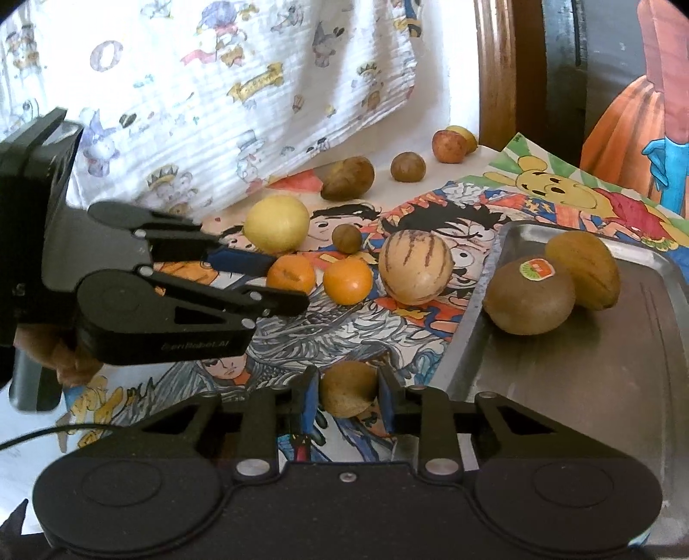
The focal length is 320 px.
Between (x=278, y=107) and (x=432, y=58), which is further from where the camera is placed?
(x=432, y=58)

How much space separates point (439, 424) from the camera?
2.87 inches

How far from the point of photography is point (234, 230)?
346 mm

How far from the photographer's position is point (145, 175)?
25.2 cm

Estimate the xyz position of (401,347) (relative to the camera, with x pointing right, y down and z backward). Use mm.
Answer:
(33, 31, -193)

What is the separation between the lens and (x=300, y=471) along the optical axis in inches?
2.17

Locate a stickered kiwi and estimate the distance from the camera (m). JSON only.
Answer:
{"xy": [527, 297], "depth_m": 0.165}

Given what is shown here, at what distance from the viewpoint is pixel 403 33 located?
1.199 ft

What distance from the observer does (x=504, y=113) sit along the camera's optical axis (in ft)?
1.554

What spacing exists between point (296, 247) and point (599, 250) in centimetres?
25.7

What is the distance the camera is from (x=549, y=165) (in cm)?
45.0

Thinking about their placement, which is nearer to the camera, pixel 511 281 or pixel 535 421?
pixel 535 421

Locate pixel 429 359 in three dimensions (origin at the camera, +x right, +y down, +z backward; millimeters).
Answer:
(48, 37, -183)

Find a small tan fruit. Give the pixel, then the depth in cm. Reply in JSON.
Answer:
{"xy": [346, 387], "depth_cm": 12.5}

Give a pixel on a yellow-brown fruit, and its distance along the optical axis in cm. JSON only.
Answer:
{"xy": [585, 273], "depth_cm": 17.3}

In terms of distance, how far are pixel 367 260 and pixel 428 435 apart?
21.8 centimetres

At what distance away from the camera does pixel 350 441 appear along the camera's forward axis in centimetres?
14.3

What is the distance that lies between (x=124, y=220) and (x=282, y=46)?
10.47 inches

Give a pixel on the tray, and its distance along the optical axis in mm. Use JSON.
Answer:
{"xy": [473, 297], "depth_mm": 210}

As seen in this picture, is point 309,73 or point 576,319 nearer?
point 576,319

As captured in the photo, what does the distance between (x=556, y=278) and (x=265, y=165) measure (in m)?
0.321
